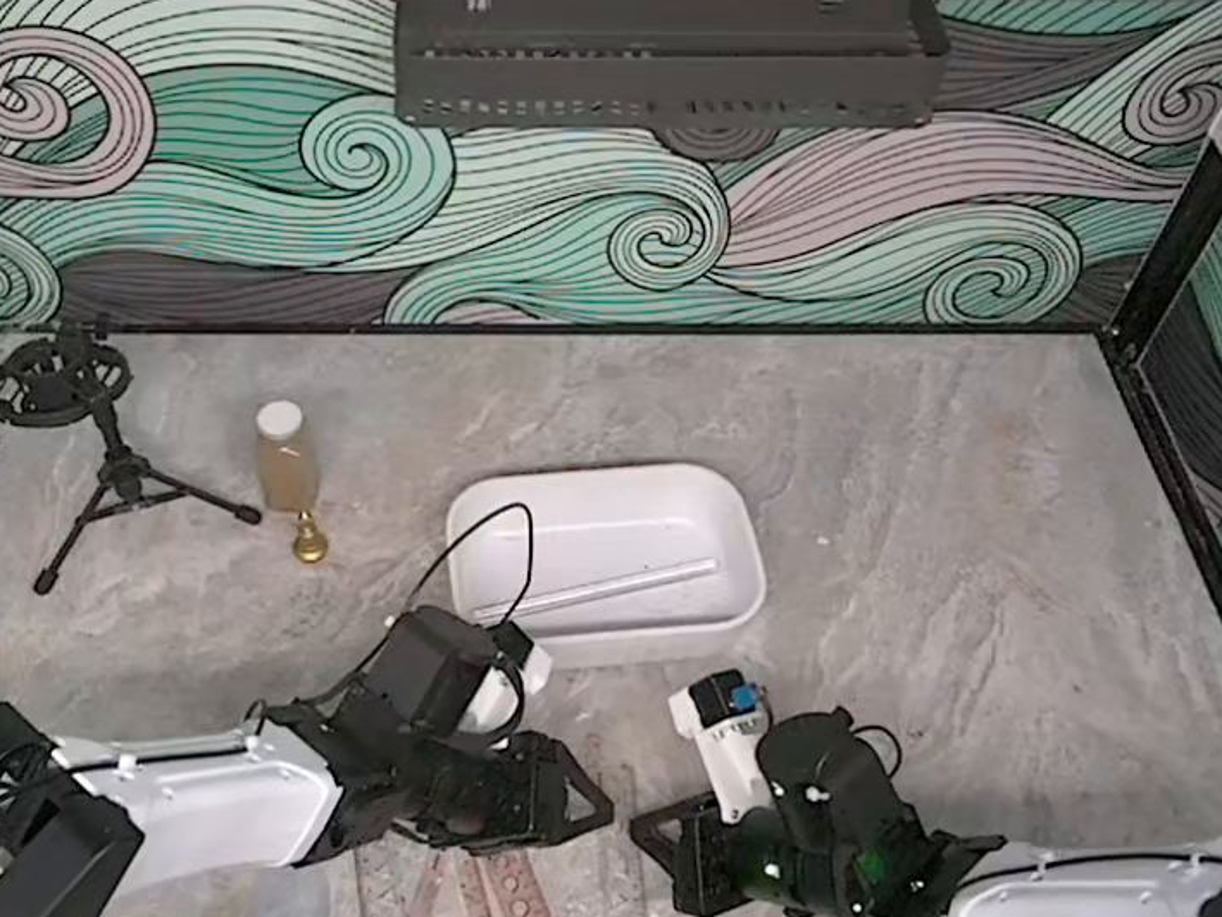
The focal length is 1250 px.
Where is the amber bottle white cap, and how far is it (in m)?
(288, 443), 1.036 m
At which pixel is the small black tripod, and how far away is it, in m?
(54, 380), 0.874 m
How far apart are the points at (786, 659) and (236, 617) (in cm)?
44.7
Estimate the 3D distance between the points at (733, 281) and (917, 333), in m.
0.20
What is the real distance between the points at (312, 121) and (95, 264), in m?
0.27
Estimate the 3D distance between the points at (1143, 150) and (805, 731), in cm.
70.3
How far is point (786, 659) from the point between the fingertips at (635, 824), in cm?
19.9
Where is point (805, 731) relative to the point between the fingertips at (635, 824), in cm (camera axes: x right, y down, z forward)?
8.1, -10.3, -15.5
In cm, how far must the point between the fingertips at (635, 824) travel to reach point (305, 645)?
29.9
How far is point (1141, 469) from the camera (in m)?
1.14
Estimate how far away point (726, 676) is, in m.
0.82
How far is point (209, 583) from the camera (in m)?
1.05
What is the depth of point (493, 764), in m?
0.79
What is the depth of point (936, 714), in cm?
97.2
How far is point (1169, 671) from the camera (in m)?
1.00
